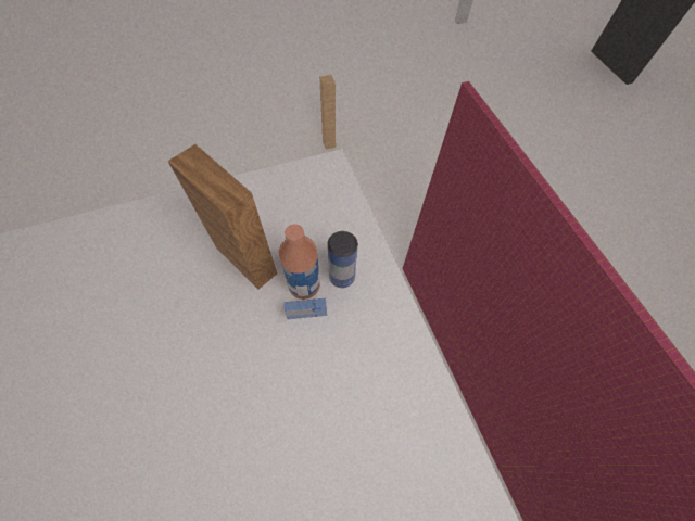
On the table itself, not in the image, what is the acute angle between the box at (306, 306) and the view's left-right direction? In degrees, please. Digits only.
7
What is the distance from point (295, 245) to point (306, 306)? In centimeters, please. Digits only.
14.0
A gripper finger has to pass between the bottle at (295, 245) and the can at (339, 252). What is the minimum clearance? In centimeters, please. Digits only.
1.9
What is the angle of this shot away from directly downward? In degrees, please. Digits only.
29
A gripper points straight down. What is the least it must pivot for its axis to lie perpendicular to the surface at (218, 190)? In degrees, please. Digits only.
0
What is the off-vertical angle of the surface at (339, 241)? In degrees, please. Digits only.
90
